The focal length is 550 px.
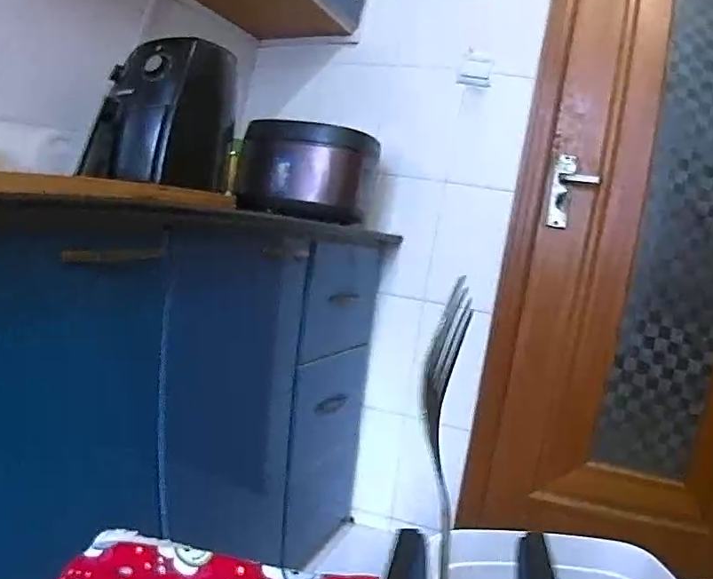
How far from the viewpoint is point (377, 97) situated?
1.386m

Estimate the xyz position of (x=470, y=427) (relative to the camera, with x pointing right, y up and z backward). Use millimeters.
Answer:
(280, -342, -1311)

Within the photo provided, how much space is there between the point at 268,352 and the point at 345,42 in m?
0.935

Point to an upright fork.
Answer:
(433, 395)

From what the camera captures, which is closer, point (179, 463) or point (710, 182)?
point (179, 463)

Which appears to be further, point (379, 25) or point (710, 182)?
point (379, 25)

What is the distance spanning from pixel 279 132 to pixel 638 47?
2.843 feet

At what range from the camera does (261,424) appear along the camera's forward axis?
92.9 cm

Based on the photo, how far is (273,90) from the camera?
1.496 metres

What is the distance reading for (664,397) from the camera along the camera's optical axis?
1.138 meters

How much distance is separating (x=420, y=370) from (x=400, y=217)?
389 mm

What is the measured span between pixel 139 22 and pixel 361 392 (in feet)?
3.515

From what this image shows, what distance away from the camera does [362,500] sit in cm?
143.6

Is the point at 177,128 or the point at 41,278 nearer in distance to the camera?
the point at 41,278

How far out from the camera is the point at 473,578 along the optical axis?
24.4 cm

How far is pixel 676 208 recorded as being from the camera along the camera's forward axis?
3.679 feet

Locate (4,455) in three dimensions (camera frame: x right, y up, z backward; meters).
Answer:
(-0.353, -0.133, -0.439)

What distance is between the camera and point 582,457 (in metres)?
1.214
